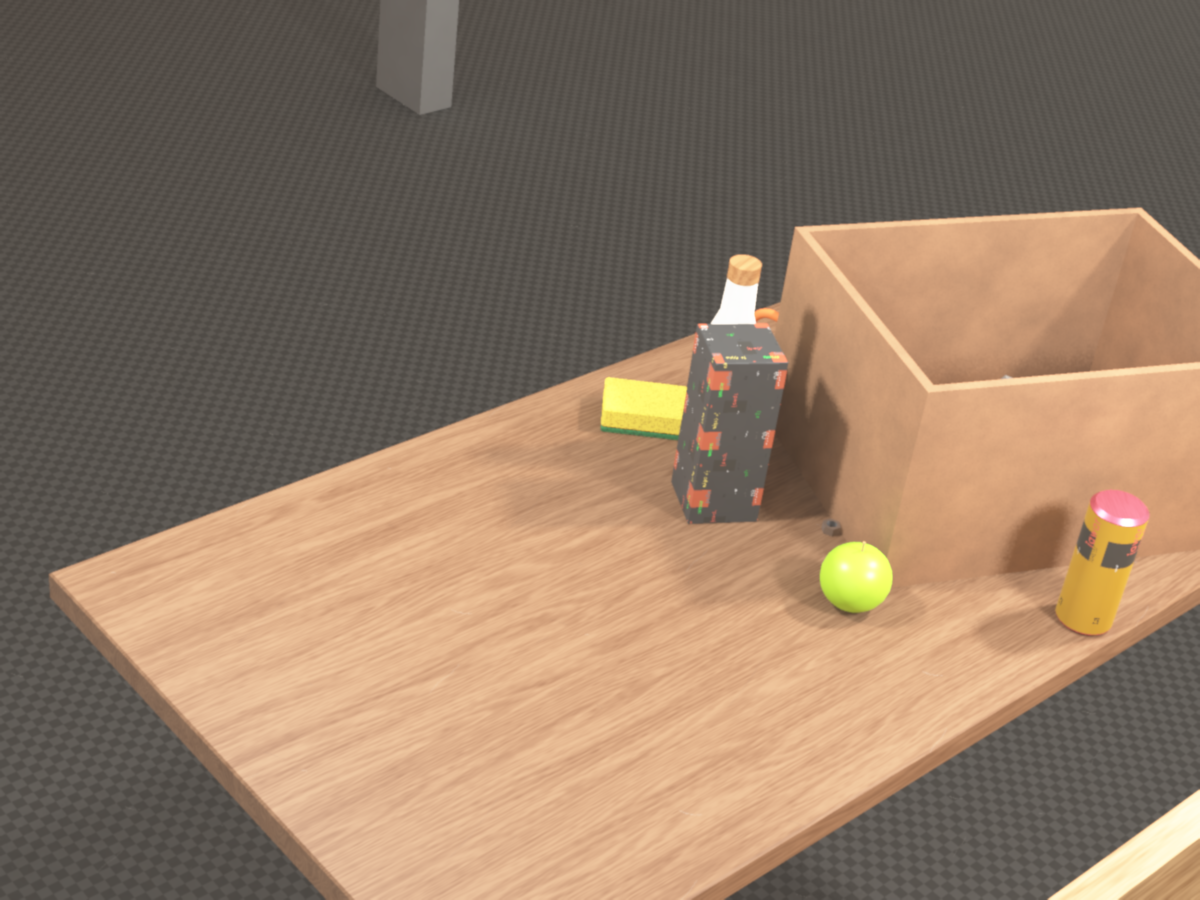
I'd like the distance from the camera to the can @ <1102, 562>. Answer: approximately 1.71 metres
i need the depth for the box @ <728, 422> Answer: approximately 1.77 metres
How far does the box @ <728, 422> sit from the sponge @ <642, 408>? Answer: approximately 0.18 metres
